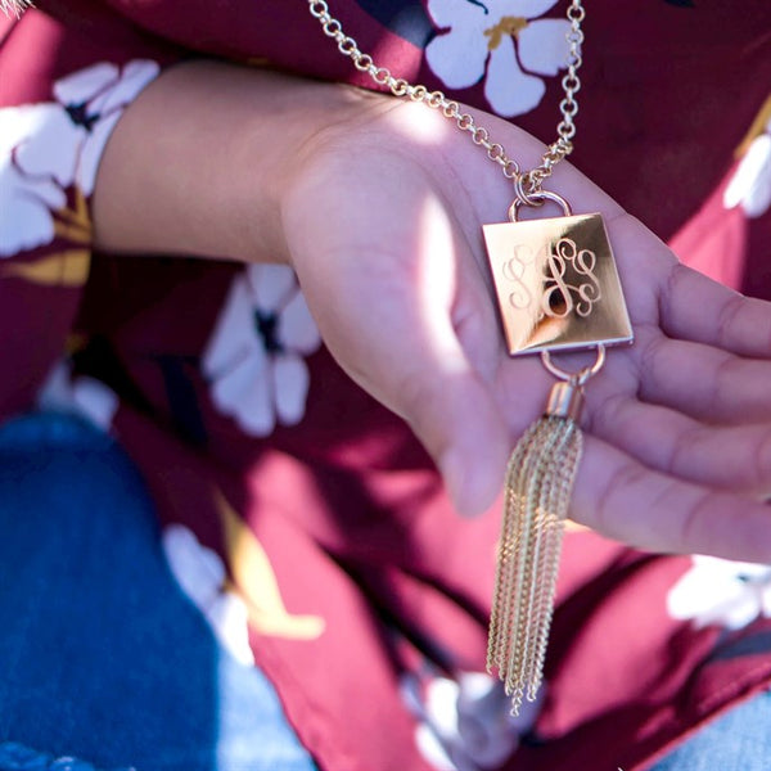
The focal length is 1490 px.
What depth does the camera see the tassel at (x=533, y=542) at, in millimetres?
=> 324 millimetres
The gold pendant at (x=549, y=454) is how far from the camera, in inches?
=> 12.3 inches
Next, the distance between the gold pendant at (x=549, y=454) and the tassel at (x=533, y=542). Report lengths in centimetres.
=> 2.3 centimetres
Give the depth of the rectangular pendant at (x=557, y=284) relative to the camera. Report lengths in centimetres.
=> 36.0 centimetres
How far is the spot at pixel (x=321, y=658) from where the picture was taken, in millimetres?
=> 369 millimetres
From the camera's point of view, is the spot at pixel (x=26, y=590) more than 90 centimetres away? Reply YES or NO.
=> NO
